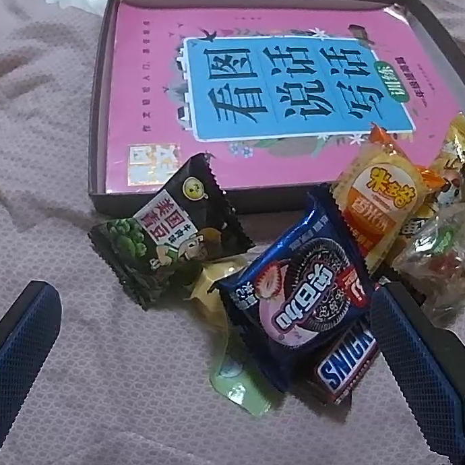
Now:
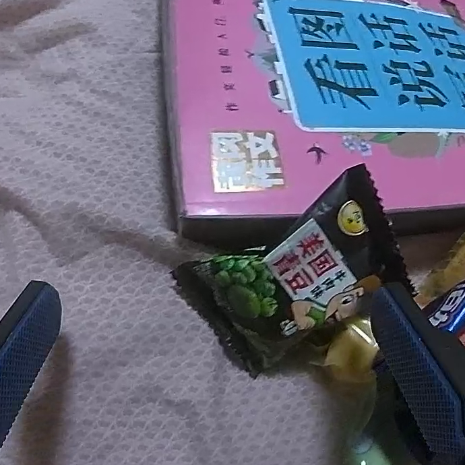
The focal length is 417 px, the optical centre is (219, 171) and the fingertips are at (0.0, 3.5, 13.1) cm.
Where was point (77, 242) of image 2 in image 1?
[30, 216]
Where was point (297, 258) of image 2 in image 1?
[156, 216]
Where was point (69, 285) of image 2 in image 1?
[24, 243]
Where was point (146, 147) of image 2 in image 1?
[84, 159]
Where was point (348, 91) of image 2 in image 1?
[241, 110]
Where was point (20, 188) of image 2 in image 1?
out of view
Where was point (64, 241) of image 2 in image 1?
[22, 216]
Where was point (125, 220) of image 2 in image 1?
[59, 201]
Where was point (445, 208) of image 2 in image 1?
[291, 186]
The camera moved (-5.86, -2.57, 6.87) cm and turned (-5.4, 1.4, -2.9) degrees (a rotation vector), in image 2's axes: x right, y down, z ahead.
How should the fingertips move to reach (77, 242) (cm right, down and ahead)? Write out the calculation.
Same point in image 1: (30, 216)
Lens distortion: large, but it has little effect on this depth
Without the rotation = (30, 216) rotated by (5.4, -1.4, 2.9) degrees = (17, 167)
Shift in y = 167 - 242 = -75 px
Pixels from centre = 167 - 171 = -4 px
Depth = (focal length * move down - pixels from centre * move ahead) / shift = (417 * (-2.57) - (-4) * 6.87) / (-75) = (-1071.69 - (-27.48)) / (-75) = -1044.21 / (-75) = 13.9 cm
Right of the camera: about -5.0 cm
Down from the camera: about 2.5 cm
From the fingertips = (right, down, depth) - fingertips = (-5.0, 2.5, 13.9) - (0.0, 3.5, 13.1) = (-5.0, -1.0, 0.8) cm
Between the fingers? maybe
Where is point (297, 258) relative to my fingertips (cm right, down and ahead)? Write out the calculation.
Same point in image 1: (156, 216)
Lens distortion: small
Without the rotation = (156, 216) rotated by (5.4, -1.4, 2.9) degrees = (145, 173)
Shift in x = 145 - 297 = -152 px
Pixels from centre = 145 - 219 = -74 px
Depth = (focal length * move right - pixels from centre * move ahead) / shift = (417 * (-5.86) - (-74) * 6.87) / (-152) = (-2443.62 - (-508.38)) / (-152) = -1935.24 / (-152) = 12.7 cm
Right of the camera = (x - centre x) * depth / focal length = (297 - 219) * 12.7 / 417 = 2.4 cm
Down from the camera = (y - centre y) * depth / focal length = (258 - 171) * 12.7 / 417 = 2.6 cm
From the fingertips = (right, down, depth) - fingertips = (2.4, 2.6, 12.7) - (0.0, 3.5, 13.1) = (2.4, -0.9, -0.4) cm
Between the fingers? maybe
